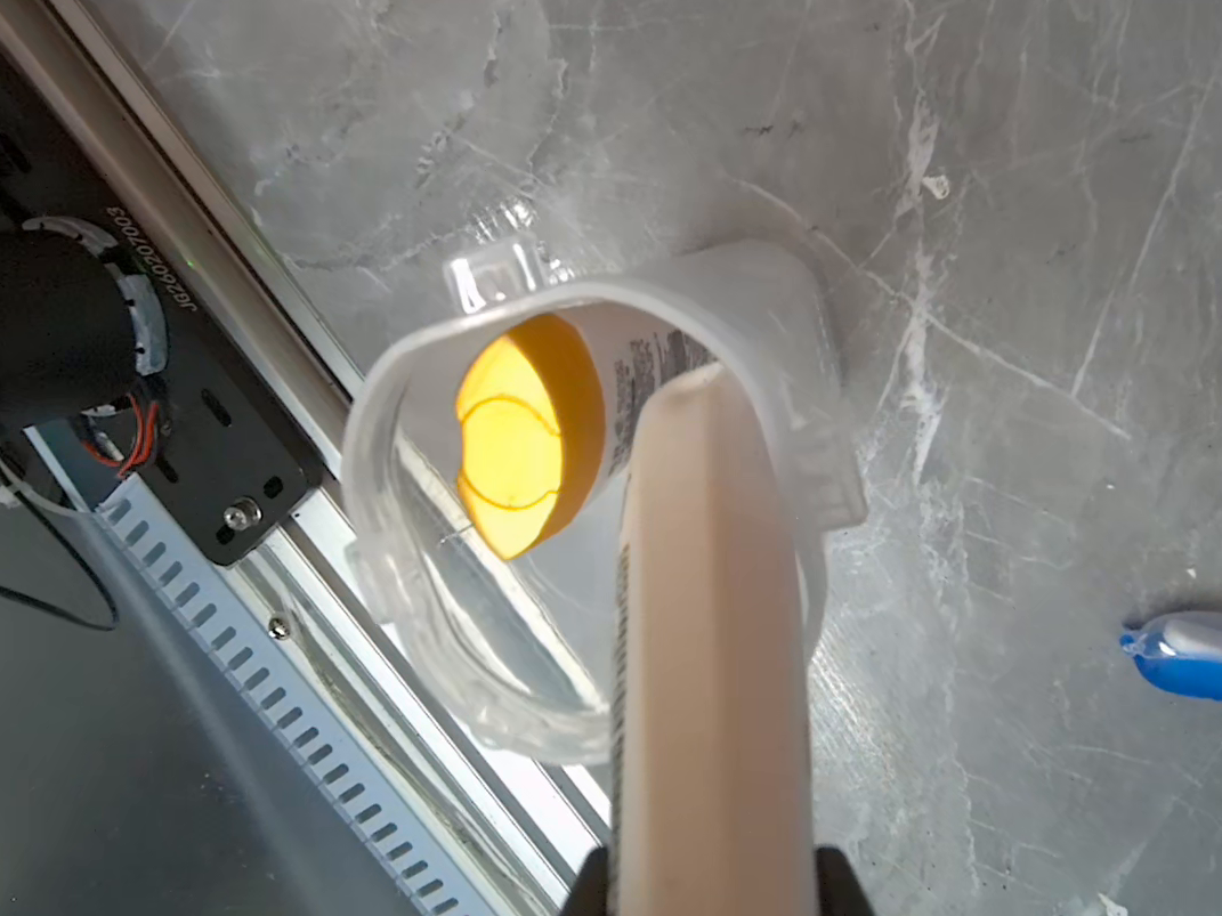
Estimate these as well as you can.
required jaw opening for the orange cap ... 1.0 inches.
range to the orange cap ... 5.4 inches.
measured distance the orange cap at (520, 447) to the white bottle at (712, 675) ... 2.8 inches.
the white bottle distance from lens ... 3.2 inches.
